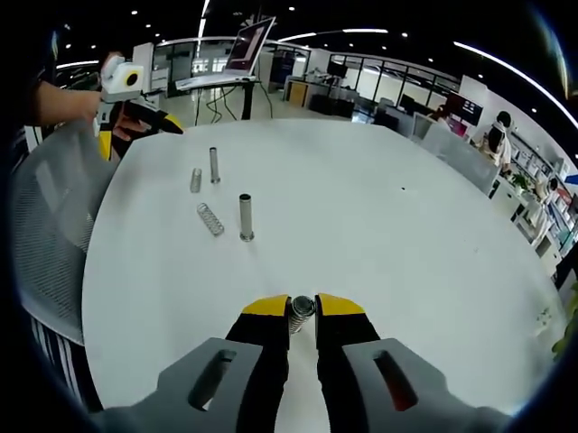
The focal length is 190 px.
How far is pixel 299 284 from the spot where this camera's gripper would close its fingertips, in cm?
5.3

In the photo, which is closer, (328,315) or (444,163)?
(328,315)

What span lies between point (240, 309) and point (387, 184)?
36.1 cm

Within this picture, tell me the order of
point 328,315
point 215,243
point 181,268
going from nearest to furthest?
point 328,315 < point 181,268 < point 215,243

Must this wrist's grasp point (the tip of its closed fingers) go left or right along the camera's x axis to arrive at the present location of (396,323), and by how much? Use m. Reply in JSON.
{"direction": "right", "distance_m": 0.099}

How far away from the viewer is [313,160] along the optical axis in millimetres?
396

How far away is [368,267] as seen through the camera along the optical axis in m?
0.204

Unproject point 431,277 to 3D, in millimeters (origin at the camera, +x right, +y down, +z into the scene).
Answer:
(181, 85, 199)

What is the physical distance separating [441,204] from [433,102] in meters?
5.556

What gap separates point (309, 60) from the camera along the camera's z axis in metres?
4.462

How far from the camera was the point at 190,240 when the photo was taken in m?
0.195

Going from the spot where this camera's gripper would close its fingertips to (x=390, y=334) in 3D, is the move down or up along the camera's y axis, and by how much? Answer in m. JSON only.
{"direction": "down", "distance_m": 0.056}

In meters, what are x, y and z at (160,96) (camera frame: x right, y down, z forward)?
(-1.517, -1.321, 1.428)

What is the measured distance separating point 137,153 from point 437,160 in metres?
1.121

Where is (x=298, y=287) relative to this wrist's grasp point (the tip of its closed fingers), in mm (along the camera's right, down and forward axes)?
(-1, 9, 50)

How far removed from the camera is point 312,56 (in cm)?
437.4

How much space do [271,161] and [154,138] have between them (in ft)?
1.264

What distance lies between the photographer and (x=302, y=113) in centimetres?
407.9

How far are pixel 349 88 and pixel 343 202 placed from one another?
18.737ft

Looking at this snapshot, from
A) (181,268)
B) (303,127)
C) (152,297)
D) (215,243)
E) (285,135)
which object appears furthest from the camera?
(303,127)

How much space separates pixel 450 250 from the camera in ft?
0.797

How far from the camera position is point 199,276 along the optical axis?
0.164m

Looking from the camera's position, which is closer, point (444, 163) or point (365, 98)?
point (444, 163)

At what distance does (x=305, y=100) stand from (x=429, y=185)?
5.004 m

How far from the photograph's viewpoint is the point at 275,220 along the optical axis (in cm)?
24.1

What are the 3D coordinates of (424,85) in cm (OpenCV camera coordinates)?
(355.6, -357.1, 348.6)

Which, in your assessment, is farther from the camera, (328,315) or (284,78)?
(284,78)
